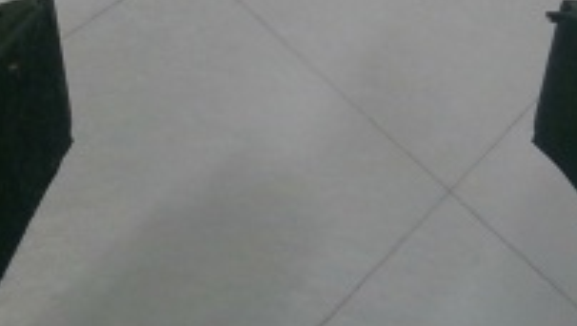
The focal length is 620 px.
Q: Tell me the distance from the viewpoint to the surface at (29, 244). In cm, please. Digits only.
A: 13.1
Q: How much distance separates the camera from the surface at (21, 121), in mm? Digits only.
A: 87
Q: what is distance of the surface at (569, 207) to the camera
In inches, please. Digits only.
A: 5.6
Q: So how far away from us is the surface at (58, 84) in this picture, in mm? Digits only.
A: 99
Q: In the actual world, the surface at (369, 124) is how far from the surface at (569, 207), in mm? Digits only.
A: 48
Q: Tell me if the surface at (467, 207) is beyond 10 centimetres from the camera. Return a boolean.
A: True
